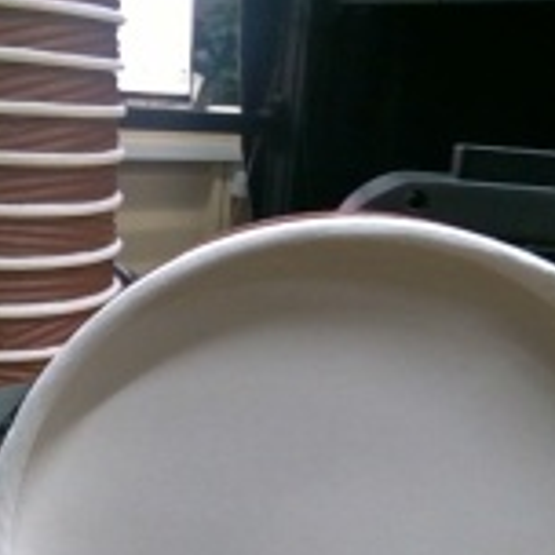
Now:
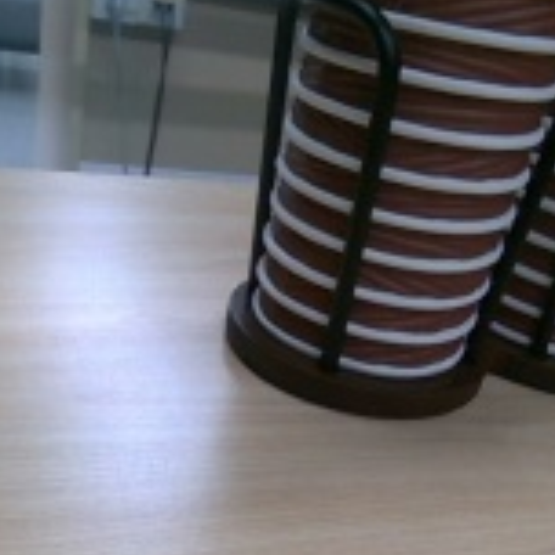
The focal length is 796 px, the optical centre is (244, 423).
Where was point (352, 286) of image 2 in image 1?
out of view
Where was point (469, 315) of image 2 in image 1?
out of view
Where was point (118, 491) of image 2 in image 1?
out of view
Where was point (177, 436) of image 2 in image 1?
out of view
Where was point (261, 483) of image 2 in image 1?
out of view
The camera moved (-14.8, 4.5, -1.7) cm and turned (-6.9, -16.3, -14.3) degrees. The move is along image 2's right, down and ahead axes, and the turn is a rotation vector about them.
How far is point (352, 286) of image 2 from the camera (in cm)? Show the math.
In image 1: out of view, so can't triangulate
Estimated depth ~ 26.9 cm
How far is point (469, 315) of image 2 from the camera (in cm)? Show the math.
In image 1: out of view, so can't triangulate
Estimated depth ~ 29.4 cm
